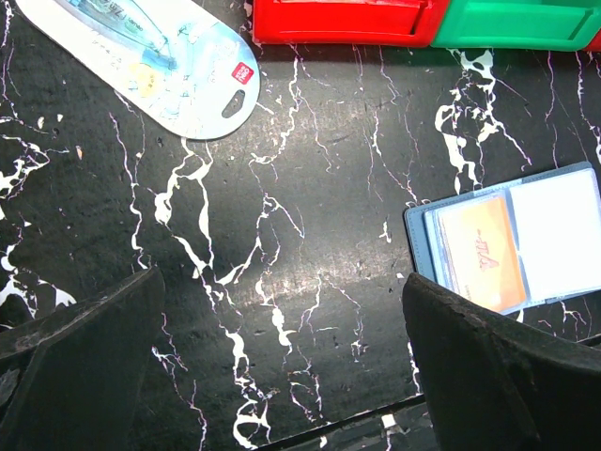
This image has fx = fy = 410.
From where the picture was taken, the surface at (x=201, y=261) is about twenty-eight centimetres away.
Of the surface at (x=358, y=380) and the surface at (x=194, y=59), the one farther from the camera is the surface at (x=358, y=380).
The camera is separated from the surface at (x=7, y=222) by twenty-five centimetres.
